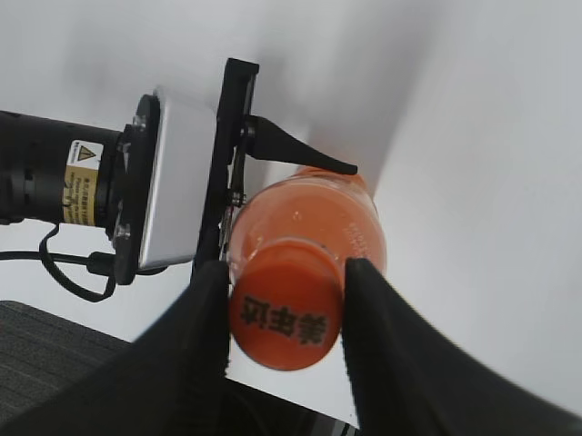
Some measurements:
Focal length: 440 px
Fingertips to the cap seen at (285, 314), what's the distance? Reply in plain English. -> 0.4 in from the fingertips.
